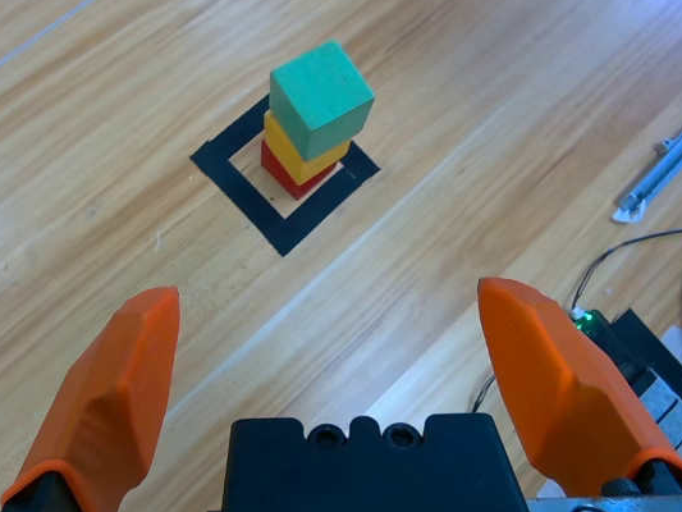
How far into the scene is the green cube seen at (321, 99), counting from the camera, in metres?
~0.263 metres

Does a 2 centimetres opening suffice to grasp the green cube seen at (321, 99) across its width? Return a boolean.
false

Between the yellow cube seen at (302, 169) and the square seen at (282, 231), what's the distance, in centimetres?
~6.7 centimetres

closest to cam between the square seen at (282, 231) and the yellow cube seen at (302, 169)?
the yellow cube

